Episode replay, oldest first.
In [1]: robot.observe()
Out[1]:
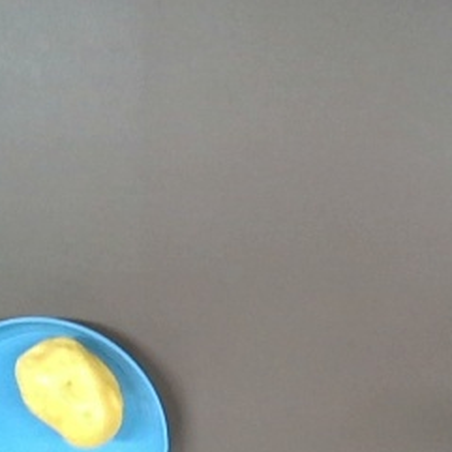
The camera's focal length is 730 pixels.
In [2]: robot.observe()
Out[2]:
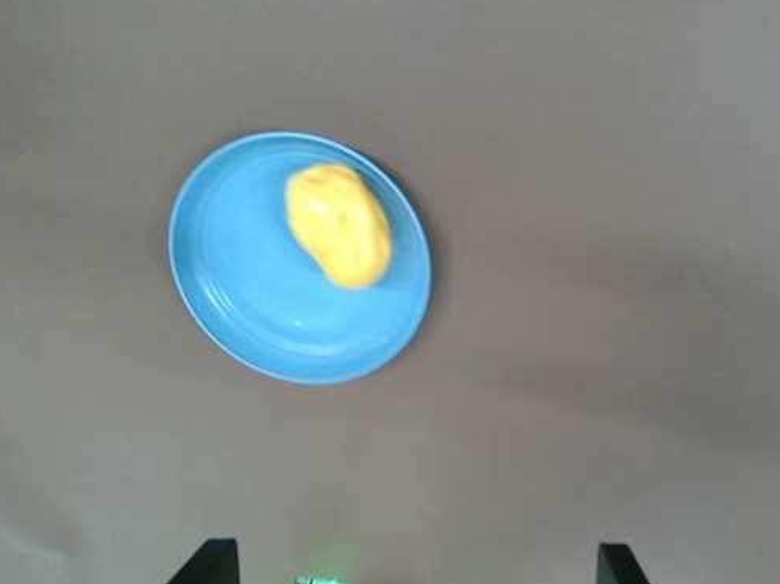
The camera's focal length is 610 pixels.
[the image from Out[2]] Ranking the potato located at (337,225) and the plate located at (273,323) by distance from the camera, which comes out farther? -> The plate.
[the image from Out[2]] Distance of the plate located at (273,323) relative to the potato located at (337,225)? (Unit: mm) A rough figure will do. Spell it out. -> One hundred twenty-six millimetres.
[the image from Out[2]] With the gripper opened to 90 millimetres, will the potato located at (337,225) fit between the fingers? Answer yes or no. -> Yes.
